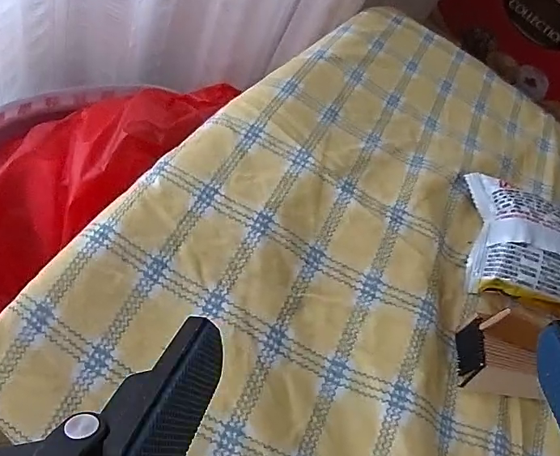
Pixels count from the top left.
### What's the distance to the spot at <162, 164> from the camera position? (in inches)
9.4

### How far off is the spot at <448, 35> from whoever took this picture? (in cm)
62.6

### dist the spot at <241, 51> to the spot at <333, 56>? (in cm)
14.2

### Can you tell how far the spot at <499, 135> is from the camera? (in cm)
32.4

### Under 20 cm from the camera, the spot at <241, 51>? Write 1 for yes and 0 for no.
0

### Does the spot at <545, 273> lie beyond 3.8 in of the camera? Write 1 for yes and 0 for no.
1

